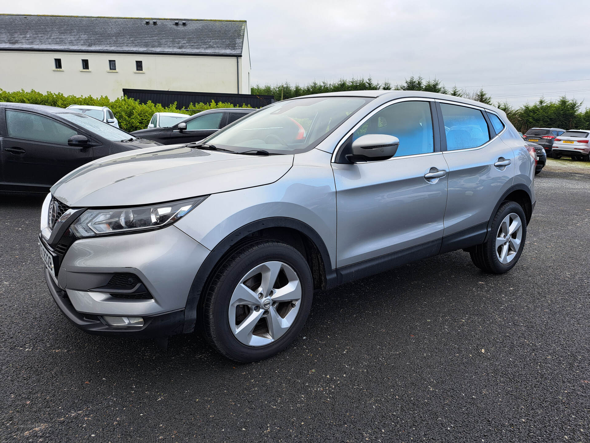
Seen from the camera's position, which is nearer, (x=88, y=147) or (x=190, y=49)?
(x=88, y=147)

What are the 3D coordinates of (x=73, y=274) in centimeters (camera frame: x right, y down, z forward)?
(-109, 26, 196)

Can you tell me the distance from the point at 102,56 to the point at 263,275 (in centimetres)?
4014

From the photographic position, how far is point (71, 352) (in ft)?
7.88

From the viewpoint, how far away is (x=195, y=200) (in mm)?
1990

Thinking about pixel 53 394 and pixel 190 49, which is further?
pixel 190 49

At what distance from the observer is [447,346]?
2623 mm

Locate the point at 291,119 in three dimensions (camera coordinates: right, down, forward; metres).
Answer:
(-0.03, -0.79, 3.10)

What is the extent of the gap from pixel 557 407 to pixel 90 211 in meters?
2.58

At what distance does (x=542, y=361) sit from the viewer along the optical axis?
2.48 m

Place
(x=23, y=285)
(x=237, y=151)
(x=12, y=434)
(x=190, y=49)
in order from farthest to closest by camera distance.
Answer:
1. (x=190, y=49)
2. (x=23, y=285)
3. (x=237, y=151)
4. (x=12, y=434)

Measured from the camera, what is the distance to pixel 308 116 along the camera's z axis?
3061mm

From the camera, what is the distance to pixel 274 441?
1799mm

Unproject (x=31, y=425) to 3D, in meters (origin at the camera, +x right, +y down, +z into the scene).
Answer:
(-1.20, 0.93, 1.82)

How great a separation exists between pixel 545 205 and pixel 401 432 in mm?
7816

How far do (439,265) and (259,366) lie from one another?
100 inches

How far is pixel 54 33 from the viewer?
37.2m

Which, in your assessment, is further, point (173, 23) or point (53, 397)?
point (173, 23)

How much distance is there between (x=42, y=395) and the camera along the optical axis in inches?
79.7

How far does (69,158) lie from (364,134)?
15.8 ft

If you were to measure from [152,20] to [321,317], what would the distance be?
43.4 m

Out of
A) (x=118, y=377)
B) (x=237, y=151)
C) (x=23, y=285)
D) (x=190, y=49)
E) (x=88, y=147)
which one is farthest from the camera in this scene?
(x=190, y=49)

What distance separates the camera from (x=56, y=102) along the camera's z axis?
17.3m
